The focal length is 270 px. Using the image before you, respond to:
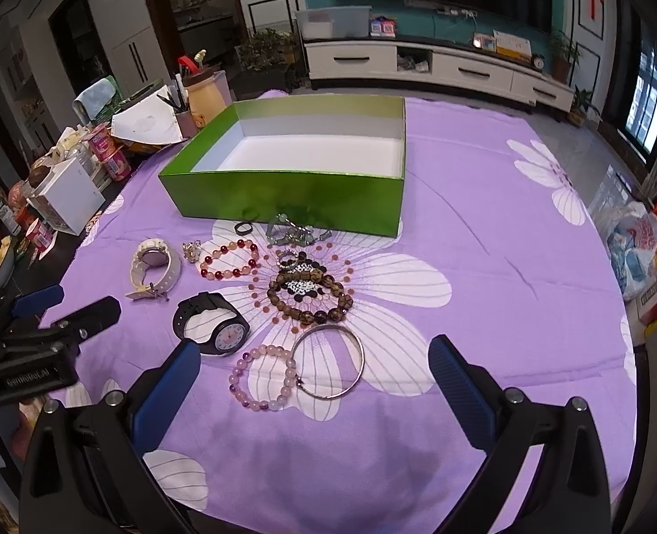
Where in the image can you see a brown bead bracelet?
[311, 294]

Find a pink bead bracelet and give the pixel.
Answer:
(264, 377)

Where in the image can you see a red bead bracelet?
(230,260)

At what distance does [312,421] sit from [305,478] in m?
0.047

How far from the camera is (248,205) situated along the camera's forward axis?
281 mm

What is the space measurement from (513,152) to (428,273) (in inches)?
12.62

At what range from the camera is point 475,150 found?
0.360 m

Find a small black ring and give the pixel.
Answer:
(243, 228)

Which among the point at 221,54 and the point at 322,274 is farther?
the point at 221,54

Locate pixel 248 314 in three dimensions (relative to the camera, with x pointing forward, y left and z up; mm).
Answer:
(239, 73, -44)

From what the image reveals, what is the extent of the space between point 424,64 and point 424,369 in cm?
198.8

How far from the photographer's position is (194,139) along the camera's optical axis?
1.031ft

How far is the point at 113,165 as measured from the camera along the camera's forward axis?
40.4 centimetres

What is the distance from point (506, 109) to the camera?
1.420 meters

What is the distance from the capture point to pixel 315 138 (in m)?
0.402

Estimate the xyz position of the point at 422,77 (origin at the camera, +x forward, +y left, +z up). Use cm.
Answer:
(143.6, -65.4, 126.7)

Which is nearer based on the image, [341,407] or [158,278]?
[341,407]

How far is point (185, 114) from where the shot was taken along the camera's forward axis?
1.409 ft

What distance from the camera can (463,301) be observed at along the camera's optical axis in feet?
0.737

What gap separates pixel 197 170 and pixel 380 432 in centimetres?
37.8

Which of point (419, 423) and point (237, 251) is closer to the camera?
point (419, 423)

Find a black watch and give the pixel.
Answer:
[210, 322]

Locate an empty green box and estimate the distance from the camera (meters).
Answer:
[283,196], 0.259 meters
